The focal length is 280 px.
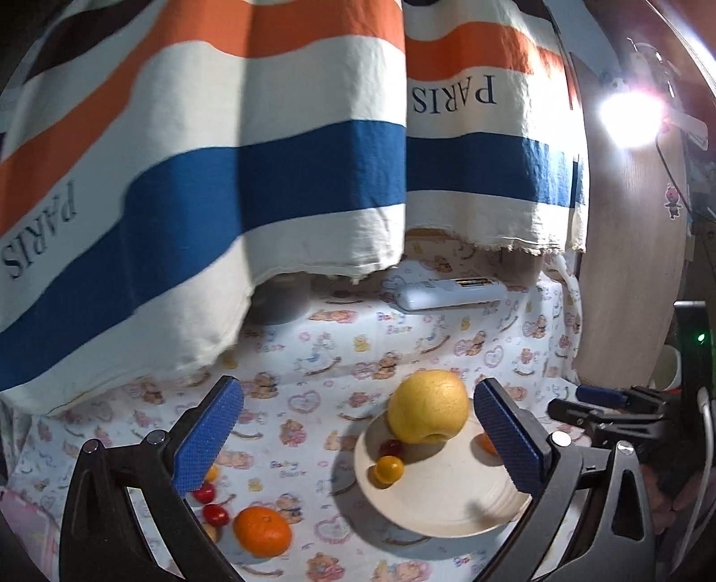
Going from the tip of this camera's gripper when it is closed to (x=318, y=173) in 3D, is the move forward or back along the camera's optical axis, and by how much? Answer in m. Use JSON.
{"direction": "forward", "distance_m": 0.047}

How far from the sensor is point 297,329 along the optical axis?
0.26 metres

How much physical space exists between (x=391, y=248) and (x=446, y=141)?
0.571ft

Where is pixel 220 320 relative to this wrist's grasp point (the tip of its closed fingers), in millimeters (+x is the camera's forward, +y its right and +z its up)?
(11, -77, 22)

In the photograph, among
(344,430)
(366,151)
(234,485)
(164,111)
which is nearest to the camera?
(164,111)

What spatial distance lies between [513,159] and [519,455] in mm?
257

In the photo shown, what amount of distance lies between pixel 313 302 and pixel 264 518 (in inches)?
9.02

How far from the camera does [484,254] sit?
43.2 centimetres

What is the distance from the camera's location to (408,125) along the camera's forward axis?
0.26m

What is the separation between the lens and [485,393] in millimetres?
95

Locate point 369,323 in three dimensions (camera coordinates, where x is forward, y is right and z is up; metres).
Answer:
(0.278, 0.013, -0.025)

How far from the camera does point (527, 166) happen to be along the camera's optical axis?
0.683 ft

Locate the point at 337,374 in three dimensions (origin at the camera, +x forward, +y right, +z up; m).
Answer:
(0.282, -0.021, -0.080)

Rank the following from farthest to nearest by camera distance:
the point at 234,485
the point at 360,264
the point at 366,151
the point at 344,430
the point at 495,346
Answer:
the point at 495,346
the point at 344,430
the point at 234,485
the point at 360,264
the point at 366,151

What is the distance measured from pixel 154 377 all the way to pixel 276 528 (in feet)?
0.49

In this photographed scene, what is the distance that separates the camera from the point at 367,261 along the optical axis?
0.20 meters

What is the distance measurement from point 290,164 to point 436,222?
0.20 metres

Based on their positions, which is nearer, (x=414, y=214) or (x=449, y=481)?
(x=449, y=481)

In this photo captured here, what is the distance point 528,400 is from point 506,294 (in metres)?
0.19

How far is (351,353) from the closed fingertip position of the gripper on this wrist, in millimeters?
147

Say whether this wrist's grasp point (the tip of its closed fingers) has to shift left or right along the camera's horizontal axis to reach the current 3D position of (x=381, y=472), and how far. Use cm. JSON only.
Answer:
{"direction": "right", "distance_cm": 2.3}

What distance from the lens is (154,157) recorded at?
97mm

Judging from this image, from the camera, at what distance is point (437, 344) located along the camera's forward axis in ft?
1.02

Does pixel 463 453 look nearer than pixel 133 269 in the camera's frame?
No

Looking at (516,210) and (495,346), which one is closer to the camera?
(516,210)

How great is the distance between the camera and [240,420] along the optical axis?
0.876 ft

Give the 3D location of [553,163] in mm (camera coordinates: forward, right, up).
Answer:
(208, 207, 143)
